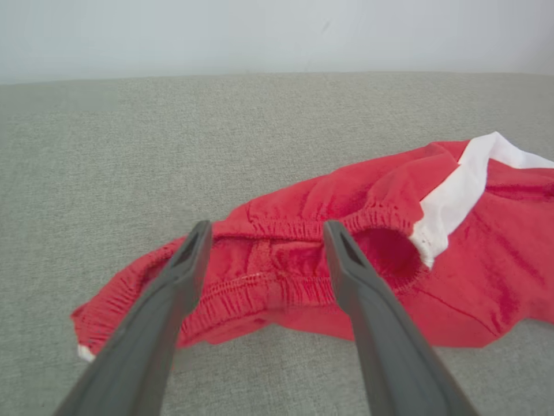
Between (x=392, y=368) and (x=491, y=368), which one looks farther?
(x=491, y=368)

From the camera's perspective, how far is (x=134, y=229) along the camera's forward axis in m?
0.18

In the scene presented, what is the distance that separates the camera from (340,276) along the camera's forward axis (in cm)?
8.2

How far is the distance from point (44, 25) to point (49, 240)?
0.976 feet

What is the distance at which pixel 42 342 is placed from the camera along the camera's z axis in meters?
0.14

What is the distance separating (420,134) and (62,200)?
311mm

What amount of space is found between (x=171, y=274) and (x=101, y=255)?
11.9cm

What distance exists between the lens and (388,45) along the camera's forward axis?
462 millimetres

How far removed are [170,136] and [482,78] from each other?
17.15 inches

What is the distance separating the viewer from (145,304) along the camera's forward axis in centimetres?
6.8

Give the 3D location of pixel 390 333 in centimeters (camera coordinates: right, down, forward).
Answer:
(2.5, 2.8, 6.3)

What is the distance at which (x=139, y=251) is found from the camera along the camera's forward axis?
17.2 centimetres

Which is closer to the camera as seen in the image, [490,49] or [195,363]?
[195,363]

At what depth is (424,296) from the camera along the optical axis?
16.5cm

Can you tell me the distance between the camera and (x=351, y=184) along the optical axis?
0.18 m

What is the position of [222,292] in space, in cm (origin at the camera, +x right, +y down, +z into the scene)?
(-2.5, 3.9, 12.9)

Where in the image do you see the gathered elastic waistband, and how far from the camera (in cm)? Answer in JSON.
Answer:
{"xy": [266, 282], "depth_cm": 13.3}

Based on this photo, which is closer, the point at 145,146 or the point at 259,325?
the point at 259,325
